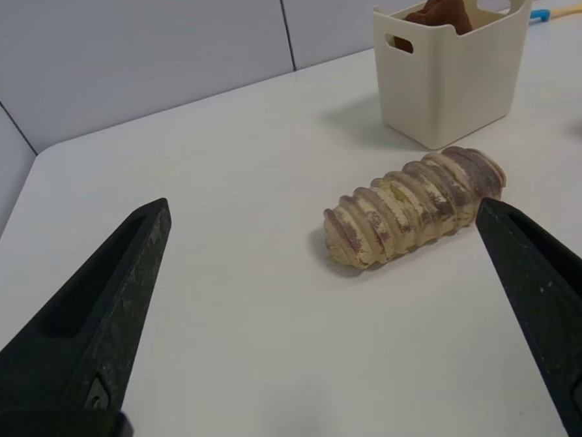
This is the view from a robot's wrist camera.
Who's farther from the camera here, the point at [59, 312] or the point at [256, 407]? The point at [256, 407].
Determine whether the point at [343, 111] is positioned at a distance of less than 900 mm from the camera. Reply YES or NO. YES.
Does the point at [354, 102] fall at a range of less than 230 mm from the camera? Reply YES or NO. NO.
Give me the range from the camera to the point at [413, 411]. 237 mm.
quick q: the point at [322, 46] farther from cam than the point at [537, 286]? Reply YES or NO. YES.
